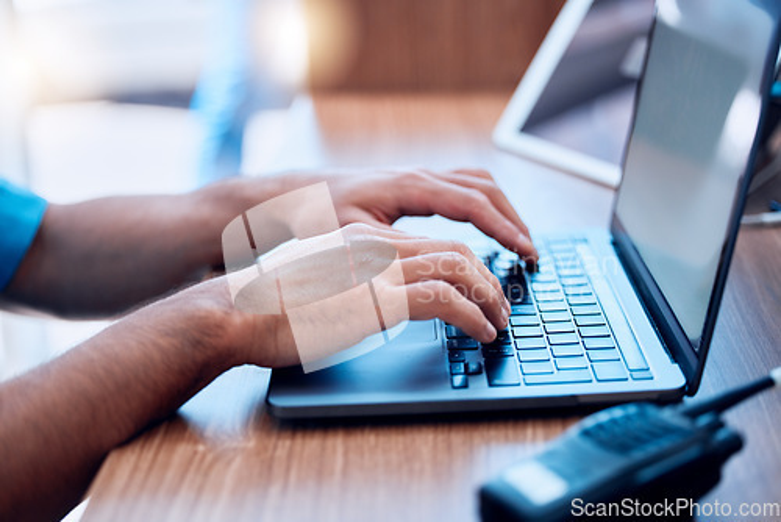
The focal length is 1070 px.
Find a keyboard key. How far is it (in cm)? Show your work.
Pixel: (558, 377)
Edge pixels: (524, 380), (591, 377)
Size in the image = sqrt((591 - 524)**2 + (380 - 377)**2) = 67 px
Actual size ~ 3.6 cm
Distance = focal length * actual size / size in the image = 1070 * 3.6 / 67 = 57.5 cm
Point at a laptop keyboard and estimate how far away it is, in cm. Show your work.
Pixel: (544, 328)
Edge pixels: (447, 346), (605, 318)
Size in the image = sqrt((605 - 447)**2 + (346 - 318)**2) = 160 px
Actual size ~ 9.2 cm
Distance = focal length * actual size / size in the image = 1070 * 9.2 / 160 = 61.5 cm
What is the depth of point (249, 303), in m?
0.605
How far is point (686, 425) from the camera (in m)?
0.484
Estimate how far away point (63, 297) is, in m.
0.780
